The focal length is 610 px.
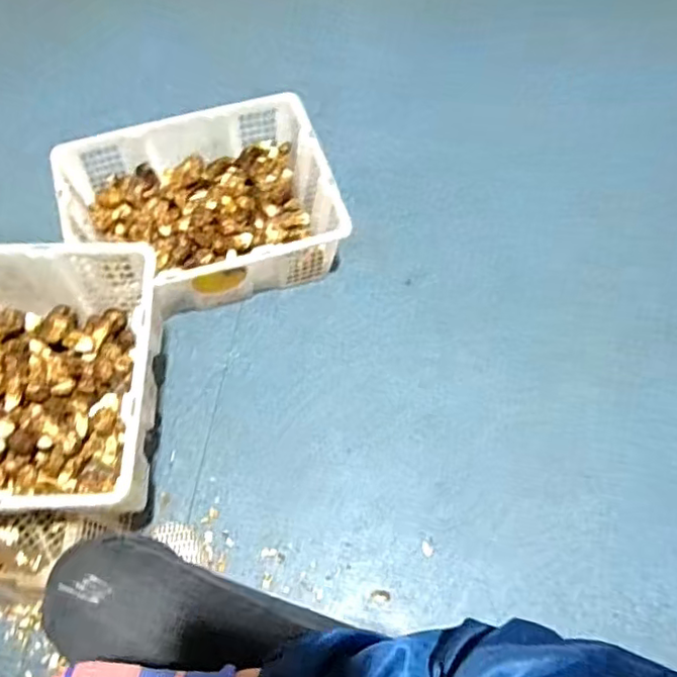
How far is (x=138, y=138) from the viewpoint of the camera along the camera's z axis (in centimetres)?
113.0

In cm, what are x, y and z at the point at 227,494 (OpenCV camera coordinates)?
(-19.0, 26.3, 97.9)

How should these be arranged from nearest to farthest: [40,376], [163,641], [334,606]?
1. [163,641]
2. [40,376]
3. [334,606]

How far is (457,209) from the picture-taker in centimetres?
131.3

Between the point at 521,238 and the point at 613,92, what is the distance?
4.261ft

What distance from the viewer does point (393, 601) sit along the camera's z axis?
91.8cm

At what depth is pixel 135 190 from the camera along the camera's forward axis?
1124 mm

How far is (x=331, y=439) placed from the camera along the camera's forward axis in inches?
40.84

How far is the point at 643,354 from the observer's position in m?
1.210

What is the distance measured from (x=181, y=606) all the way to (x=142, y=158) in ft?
2.970

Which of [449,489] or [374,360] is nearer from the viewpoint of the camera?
[449,489]

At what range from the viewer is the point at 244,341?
3.630ft

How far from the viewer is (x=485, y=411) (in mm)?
1092

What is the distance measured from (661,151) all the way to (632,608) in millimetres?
1745

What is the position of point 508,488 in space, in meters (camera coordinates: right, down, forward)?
(0.274, 0.253, 1.018)

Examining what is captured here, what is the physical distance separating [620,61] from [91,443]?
2240 mm

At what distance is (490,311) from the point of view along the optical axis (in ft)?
3.932

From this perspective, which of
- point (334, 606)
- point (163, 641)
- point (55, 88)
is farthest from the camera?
point (55, 88)

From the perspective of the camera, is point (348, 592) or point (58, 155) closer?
point (348, 592)

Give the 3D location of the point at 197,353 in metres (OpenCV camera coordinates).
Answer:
(-0.264, 0.031, 1.085)

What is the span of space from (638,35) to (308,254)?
179.2 centimetres

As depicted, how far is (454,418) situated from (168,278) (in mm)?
544

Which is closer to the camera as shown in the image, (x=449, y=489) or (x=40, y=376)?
(x=40, y=376)
